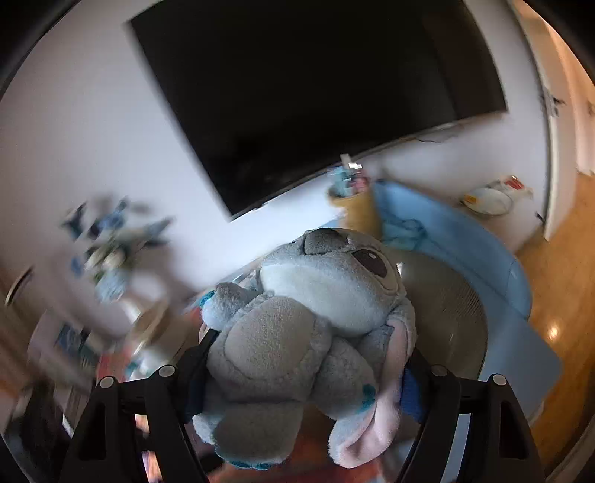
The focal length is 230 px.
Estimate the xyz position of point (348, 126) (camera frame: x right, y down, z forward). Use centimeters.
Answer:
(9.7, -27.1, 39.8)

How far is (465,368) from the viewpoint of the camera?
167 millimetres

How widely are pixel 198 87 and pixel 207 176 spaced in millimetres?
177

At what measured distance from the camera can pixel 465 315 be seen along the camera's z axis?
20.6 cm

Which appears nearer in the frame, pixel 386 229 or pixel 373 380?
pixel 373 380

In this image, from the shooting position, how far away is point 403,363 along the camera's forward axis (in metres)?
0.082

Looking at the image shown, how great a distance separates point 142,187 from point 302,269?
552mm

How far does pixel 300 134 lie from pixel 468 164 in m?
0.634

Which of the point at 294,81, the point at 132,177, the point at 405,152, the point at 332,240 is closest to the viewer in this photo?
the point at 332,240

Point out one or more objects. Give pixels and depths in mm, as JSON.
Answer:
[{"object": "blue plush toy", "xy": [298, 323], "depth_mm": 88}]

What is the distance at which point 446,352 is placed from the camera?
20.0 cm

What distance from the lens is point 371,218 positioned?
1.382ft

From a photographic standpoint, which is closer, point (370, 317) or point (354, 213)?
point (370, 317)

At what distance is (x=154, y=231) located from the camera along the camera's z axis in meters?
0.500

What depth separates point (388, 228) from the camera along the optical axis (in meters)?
0.424

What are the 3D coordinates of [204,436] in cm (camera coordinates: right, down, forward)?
(-4.0, 7.3, 6.9)

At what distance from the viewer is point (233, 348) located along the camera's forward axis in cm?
8.2

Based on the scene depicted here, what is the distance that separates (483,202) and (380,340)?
84.7cm
